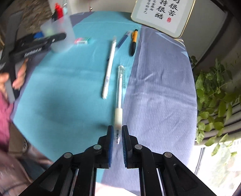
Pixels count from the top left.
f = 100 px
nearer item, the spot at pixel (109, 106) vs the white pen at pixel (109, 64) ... The spot at pixel (109, 106).
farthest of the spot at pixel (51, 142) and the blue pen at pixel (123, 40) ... The blue pen at pixel (123, 40).
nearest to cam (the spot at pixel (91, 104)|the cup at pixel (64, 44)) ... The spot at pixel (91, 104).
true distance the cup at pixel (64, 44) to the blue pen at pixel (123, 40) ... 0.151 m.
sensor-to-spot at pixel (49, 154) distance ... 0.109 m.
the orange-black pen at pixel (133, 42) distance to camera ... 0.205 m.
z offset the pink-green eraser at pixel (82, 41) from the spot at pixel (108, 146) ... 0.128 m.
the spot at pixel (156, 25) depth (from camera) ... 0.249 m.
